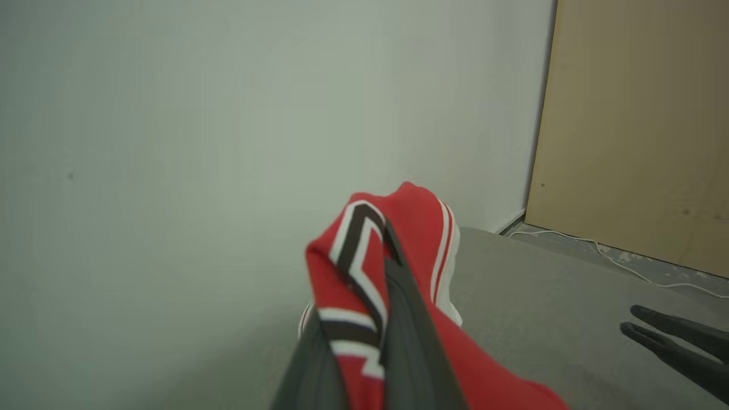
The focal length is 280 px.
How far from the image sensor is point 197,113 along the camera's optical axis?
0.370 metres

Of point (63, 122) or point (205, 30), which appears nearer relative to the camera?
point (63, 122)

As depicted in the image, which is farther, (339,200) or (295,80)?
(339,200)

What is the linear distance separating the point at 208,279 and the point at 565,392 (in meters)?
0.470

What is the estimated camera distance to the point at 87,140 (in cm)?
30.2

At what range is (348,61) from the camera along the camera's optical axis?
1.674ft

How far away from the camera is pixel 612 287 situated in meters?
0.445

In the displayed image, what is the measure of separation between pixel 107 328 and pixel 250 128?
32.1 centimetres

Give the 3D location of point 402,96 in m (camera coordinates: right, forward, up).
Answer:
(0.090, 0.609, 0.219)

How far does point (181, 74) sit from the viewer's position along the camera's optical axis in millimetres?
352

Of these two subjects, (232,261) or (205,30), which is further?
(232,261)

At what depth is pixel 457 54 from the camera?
70.2 cm

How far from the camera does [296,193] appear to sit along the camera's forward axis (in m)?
0.488

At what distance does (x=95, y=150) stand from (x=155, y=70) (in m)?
0.117

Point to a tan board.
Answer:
(638, 125)

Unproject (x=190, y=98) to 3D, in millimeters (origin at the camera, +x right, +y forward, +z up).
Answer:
(-223, 362, 128)

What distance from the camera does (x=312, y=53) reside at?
1.522 ft

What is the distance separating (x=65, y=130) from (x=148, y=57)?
0.122 meters
